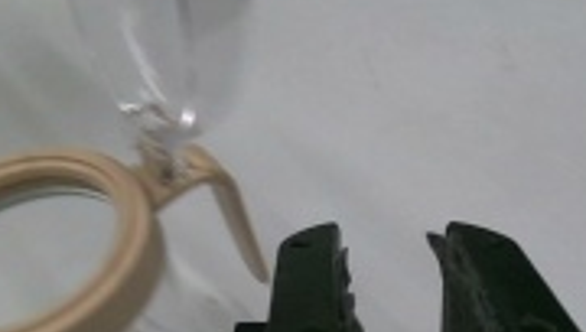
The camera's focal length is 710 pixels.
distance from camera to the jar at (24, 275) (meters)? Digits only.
0.31

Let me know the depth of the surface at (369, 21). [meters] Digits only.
0.43

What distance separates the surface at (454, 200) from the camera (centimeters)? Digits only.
32

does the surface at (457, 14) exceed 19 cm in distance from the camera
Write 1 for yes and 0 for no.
1

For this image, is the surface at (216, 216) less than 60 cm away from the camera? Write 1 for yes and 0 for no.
1

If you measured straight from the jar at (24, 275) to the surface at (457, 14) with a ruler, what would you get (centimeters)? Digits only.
28

